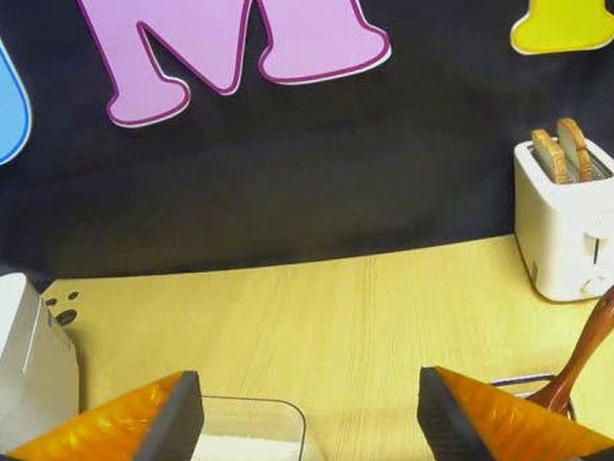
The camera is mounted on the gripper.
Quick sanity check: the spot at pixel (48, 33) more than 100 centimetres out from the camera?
No.
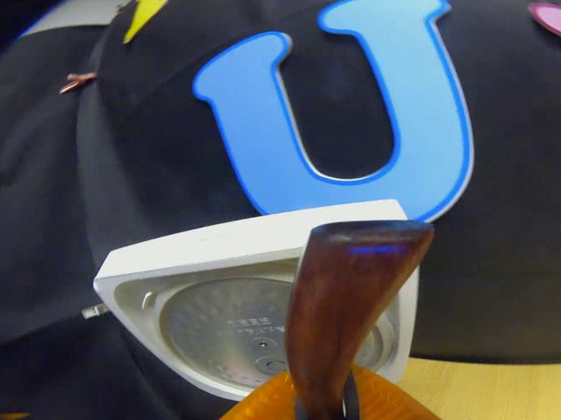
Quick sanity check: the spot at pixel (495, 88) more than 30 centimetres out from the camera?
No.
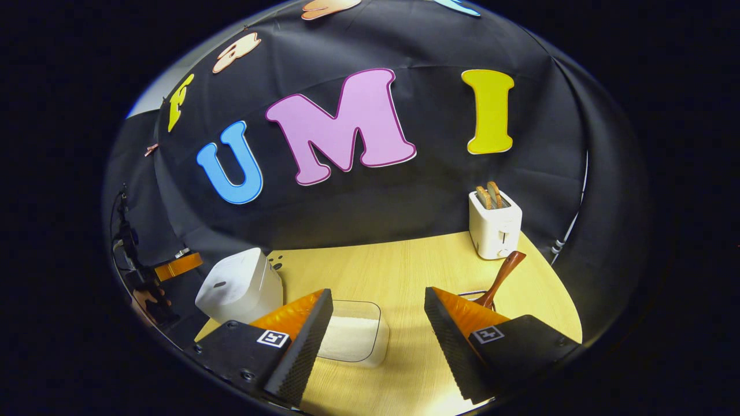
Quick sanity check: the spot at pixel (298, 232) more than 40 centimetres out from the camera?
Yes.
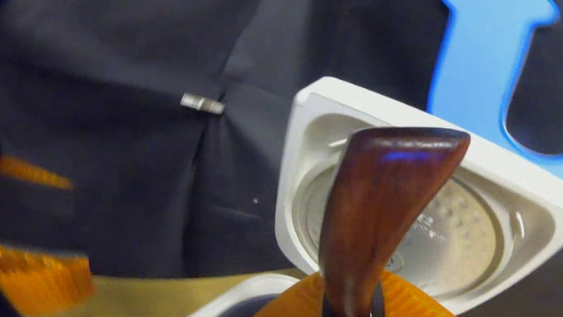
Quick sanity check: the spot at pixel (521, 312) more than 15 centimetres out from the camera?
Yes.
